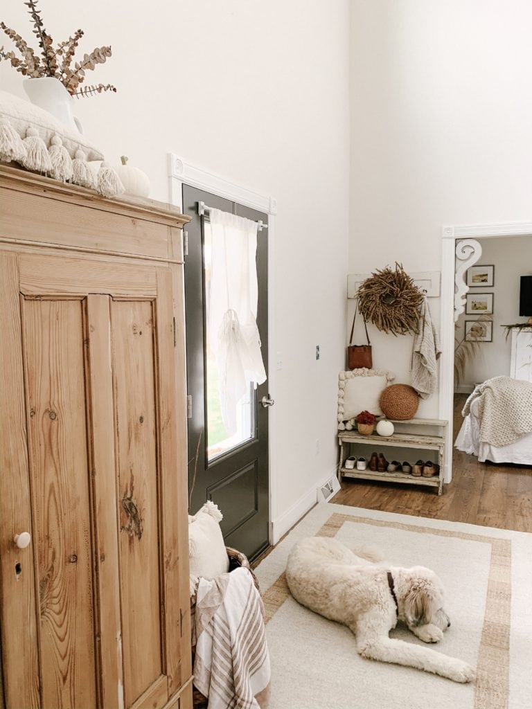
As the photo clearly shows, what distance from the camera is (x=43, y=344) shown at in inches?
46.1

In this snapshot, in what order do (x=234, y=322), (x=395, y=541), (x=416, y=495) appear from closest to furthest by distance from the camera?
(x=234, y=322) → (x=395, y=541) → (x=416, y=495)

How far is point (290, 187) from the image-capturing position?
358cm

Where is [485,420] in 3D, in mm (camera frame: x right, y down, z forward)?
(2006, 605, 5051)

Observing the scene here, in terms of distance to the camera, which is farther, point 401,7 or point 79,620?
point 401,7

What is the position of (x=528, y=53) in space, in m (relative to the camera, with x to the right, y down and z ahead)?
(2.03, -2.33, 4.27)

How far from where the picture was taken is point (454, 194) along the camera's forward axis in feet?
15.0

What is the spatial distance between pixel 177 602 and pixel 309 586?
114 cm

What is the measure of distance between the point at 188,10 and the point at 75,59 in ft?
2.82

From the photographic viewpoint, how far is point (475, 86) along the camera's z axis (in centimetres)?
445

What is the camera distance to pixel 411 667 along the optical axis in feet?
7.33

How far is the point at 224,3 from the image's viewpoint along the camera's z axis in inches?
108

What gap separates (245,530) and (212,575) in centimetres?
96

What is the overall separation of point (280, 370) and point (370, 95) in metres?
2.80

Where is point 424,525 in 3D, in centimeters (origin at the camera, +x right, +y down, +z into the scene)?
(108, 116, 374)

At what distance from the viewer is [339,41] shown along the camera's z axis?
455 cm

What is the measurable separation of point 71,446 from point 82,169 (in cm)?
61

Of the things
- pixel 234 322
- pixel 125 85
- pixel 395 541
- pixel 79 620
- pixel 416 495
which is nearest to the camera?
pixel 79 620

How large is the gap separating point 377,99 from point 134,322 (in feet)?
13.7

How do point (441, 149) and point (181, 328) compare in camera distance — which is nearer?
point (181, 328)

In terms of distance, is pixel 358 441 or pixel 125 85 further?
pixel 358 441

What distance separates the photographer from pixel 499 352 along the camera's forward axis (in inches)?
347

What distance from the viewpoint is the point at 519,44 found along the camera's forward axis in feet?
14.1
